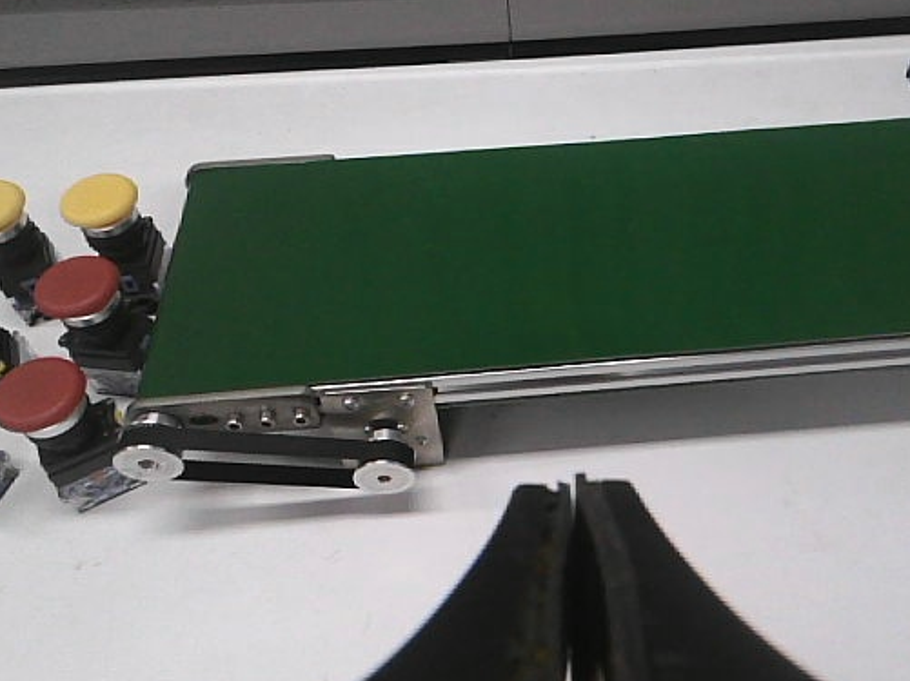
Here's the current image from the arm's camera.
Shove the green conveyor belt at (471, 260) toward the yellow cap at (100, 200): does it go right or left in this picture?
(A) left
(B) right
(A) left
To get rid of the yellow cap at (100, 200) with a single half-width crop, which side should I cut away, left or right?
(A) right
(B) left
(B) left
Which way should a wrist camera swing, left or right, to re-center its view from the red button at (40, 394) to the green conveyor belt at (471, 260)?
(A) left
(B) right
(B) right
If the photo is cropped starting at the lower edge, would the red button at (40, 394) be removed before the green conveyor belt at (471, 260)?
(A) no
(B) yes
(B) yes
